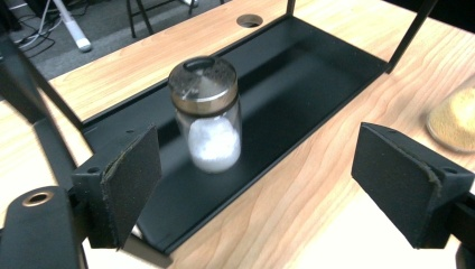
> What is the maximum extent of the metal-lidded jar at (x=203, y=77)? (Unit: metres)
Probably 0.109 m.
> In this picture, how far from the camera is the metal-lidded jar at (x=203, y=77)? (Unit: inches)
Depth: 7.5 in.
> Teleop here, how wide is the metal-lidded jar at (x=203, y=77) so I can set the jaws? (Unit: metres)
Around 0.053 m across.
